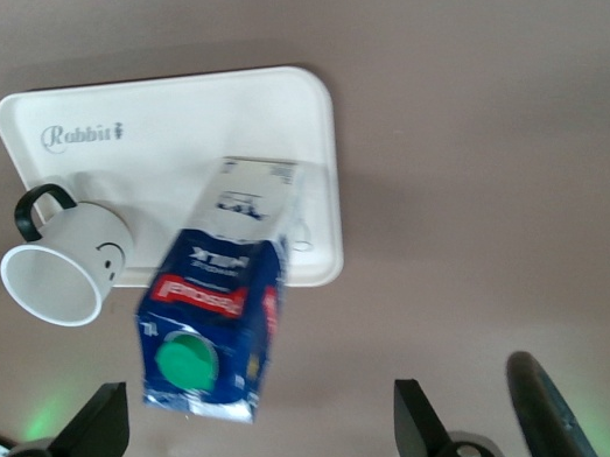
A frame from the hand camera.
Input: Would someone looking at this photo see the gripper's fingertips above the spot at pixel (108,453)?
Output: Yep.
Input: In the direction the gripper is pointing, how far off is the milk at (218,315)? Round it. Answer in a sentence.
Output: For the fingertips to be even with the milk at (218,315), the arm must advance 9 centimeters.
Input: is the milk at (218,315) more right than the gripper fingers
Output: Nope.
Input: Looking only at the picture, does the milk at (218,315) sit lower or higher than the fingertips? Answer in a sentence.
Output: In the picture, the milk at (218,315) appears higher than the fingertips.
